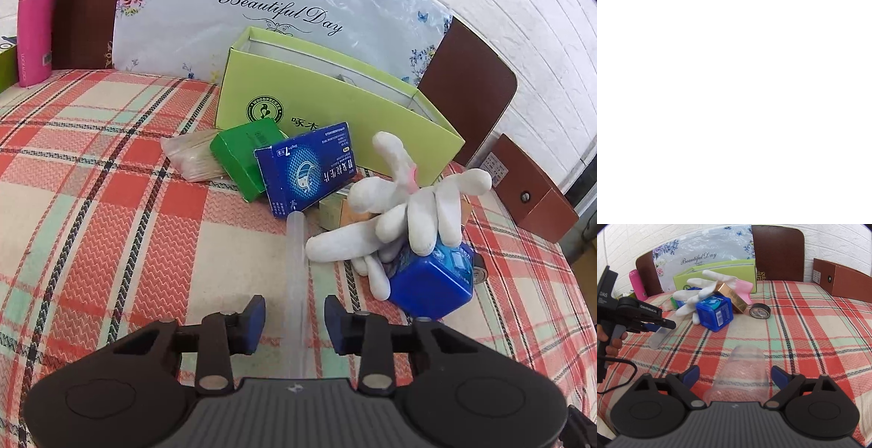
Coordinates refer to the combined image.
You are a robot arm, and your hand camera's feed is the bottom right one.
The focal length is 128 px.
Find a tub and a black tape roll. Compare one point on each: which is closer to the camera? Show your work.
Tub: at (716, 314), depth: about 23.2 cm
Black tape roll: at (759, 311), depth: about 26.8 cm
Compare the depths: 23.2 < 26.8
Closer to the camera: tub
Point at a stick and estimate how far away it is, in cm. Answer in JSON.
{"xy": [659, 337], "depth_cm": 24.7}
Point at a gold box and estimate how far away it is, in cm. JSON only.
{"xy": [733, 296], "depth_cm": 26.8}
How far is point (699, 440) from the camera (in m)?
0.033
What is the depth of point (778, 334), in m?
0.230
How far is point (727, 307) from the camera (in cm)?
24.9
